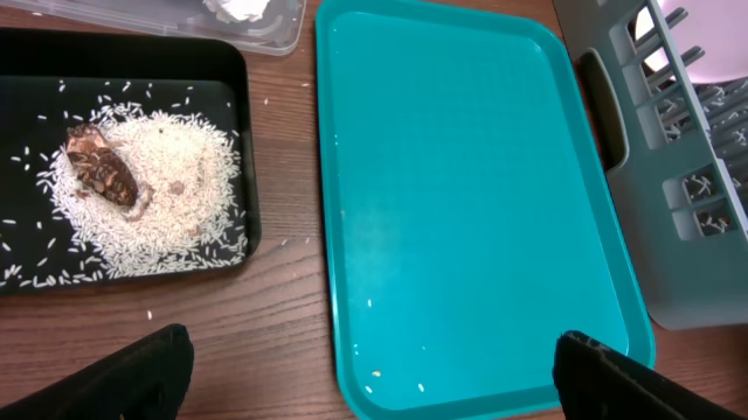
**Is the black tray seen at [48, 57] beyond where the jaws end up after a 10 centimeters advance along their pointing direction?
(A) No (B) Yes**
(B)

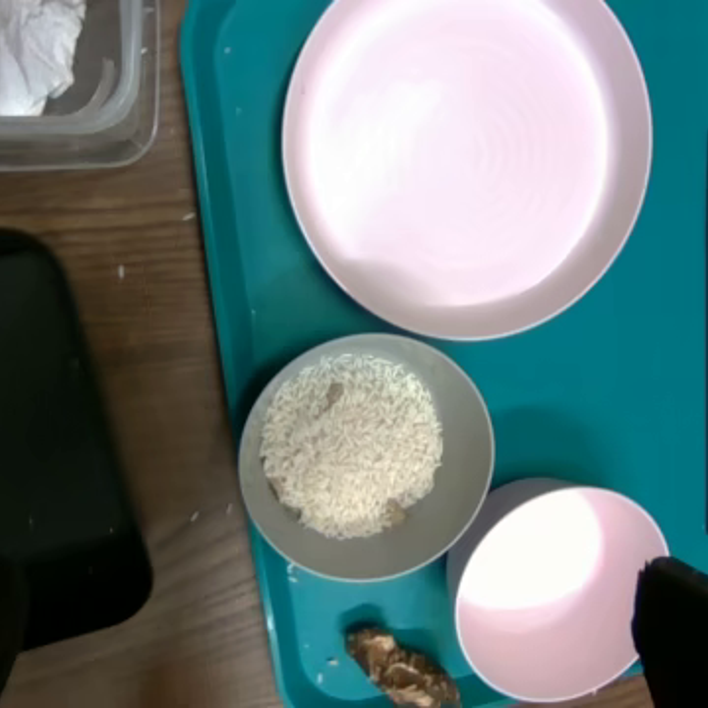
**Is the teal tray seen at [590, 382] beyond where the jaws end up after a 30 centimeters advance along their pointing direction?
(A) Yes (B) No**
(B)

